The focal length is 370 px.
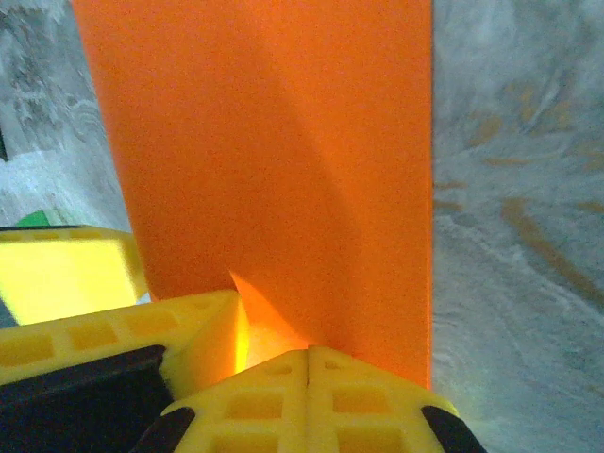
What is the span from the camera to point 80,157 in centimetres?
18.6

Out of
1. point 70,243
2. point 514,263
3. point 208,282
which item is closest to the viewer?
point 514,263

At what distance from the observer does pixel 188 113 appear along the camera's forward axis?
0.305 feet

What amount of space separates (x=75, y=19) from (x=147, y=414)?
147 millimetres

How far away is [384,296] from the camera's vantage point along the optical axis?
7.2 cm

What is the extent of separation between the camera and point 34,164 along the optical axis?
26.9 cm

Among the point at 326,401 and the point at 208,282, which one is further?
the point at 208,282

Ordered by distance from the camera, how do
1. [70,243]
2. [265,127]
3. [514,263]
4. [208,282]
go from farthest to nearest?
[70,243]
[208,282]
[265,127]
[514,263]

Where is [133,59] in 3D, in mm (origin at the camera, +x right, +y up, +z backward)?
(-47, 46, -100)

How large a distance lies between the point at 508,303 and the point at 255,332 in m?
0.067

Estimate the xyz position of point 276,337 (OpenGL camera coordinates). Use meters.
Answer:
(-0.007, -0.030, -0.098)

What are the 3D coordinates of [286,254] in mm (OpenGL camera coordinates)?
(-4, -6, -86)

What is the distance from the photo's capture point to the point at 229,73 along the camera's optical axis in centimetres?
8.1

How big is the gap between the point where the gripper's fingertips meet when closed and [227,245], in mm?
37

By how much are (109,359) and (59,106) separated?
170 mm

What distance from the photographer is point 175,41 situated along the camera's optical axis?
0.291ft

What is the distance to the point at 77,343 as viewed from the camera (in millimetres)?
68

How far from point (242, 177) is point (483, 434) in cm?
7.3

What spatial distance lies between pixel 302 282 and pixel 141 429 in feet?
0.139

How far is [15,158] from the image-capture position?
0.315 metres

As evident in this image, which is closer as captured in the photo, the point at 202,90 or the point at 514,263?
the point at 514,263

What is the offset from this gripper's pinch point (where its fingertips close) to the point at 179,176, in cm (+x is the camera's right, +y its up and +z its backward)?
(-3.5, 5.0, -0.9)

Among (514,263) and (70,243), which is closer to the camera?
(514,263)

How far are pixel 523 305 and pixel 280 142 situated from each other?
0.174 feet

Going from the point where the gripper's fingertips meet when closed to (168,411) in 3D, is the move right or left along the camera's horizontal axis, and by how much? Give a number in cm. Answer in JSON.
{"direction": "left", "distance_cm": 2.5}

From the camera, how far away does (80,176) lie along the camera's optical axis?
0.196m

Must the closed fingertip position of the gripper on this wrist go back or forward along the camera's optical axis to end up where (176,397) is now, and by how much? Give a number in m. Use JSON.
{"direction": "back", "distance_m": 0.025}
